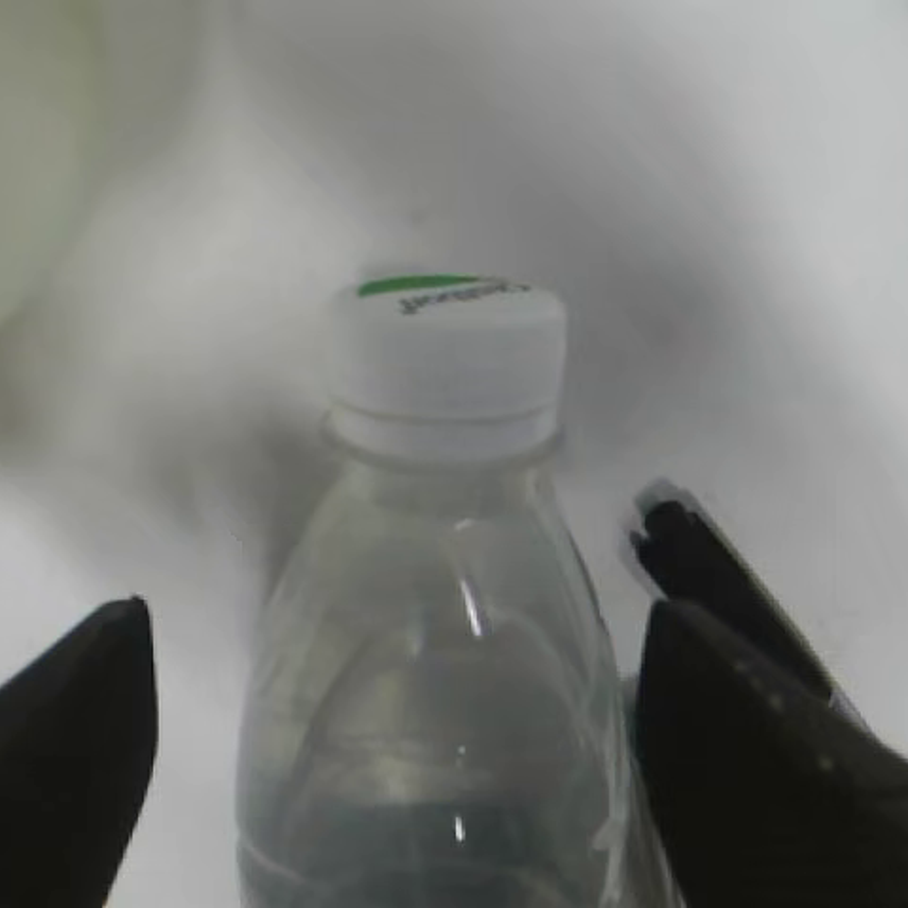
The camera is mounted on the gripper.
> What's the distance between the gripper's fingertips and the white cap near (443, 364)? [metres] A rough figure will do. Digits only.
0.06
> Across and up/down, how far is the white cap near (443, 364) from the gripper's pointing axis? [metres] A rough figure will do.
right by 0.01, then up by 0.03
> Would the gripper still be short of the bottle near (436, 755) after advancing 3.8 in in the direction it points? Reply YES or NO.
NO
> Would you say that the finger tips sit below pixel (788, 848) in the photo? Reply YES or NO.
NO
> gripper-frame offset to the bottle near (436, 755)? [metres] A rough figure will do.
right by 0.01, then down by 0.04, then forward by 0.04
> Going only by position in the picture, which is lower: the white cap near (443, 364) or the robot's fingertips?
the robot's fingertips
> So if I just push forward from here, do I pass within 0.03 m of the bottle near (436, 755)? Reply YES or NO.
NO
